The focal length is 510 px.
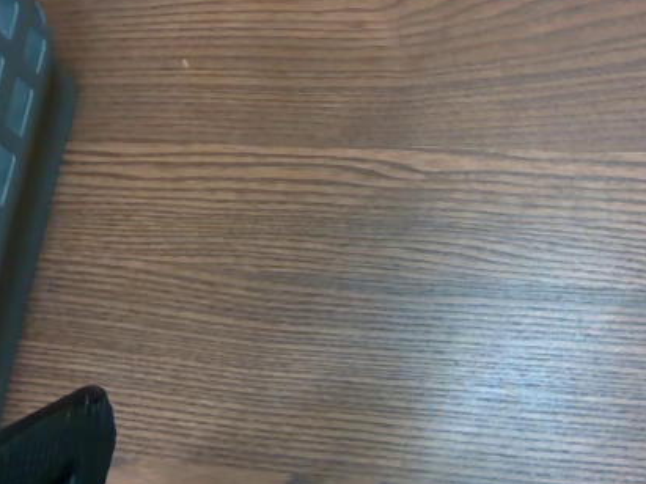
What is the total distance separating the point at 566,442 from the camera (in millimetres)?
207

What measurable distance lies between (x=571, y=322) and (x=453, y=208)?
0.255 feet

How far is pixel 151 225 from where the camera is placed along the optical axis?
0.907ft

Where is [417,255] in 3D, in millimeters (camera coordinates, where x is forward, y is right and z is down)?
(246, 46, 6)

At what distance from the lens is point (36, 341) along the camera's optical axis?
264 millimetres

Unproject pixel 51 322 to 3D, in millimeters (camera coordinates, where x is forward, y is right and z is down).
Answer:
(267, -133, 40)

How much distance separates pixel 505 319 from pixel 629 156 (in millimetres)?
109

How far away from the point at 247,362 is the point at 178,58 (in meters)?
0.186

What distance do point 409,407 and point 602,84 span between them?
20.0cm

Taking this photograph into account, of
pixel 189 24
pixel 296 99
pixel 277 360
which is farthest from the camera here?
pixel 189 24

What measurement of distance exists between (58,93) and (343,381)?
8.73 inches

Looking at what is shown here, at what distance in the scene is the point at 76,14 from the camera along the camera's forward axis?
339 mm

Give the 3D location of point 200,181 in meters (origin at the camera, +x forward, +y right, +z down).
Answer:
(0.281, -0.065, -0.032)

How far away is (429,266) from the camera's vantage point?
9.59 inches

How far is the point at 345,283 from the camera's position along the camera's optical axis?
0.814ft

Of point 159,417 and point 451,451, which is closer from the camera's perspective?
point 451,451

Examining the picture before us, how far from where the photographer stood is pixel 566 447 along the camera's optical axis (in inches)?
8.14

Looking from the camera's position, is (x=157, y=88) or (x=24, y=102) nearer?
(x=24, y=102)

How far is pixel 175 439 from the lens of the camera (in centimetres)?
23.7

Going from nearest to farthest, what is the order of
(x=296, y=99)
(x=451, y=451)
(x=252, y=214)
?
(x=451, y=451) < (x=252, y=214) < (x=296, y=99)

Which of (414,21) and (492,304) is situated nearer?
(492,304)

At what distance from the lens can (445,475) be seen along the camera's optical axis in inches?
8.34

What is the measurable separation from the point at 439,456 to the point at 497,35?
228mm
